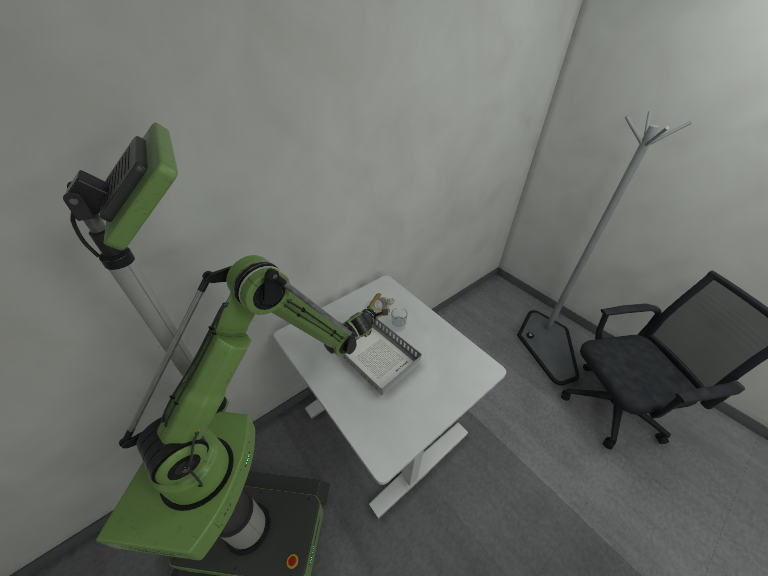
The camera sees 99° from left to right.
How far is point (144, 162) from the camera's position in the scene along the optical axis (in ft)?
1.919

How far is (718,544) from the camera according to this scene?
1.642 meters

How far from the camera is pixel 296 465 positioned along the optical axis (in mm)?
1888

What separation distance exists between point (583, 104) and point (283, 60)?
6.245 ft

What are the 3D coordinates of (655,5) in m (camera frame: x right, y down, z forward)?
(1.358, -1.413, 1.641)

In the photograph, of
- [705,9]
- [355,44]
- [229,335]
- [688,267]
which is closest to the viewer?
[229,335]

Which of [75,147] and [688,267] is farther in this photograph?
[688,267]

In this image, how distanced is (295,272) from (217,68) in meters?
0.840

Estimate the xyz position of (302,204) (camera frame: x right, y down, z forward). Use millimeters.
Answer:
(-348, -357, 1402)

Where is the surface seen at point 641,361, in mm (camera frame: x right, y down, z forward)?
(1488, 425, 1895)

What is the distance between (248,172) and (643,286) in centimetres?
250.9

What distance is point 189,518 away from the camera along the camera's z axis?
2.953 ft

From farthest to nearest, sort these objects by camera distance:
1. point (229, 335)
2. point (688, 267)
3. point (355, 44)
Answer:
point (688, 267), point (355, 44), point (229, 335)

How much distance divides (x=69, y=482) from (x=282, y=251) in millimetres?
1339

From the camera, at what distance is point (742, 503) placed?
5.825ft

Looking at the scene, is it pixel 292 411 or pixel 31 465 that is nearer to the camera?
pixel 31 465

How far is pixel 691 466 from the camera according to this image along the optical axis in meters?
1.911

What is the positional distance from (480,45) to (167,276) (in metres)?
1.708

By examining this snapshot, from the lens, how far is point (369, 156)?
4.889ft

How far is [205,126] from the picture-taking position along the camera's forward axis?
3.374 ft

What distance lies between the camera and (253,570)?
1.365 metres

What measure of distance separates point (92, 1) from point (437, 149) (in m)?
1.380

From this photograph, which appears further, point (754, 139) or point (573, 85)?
point (573, 85)
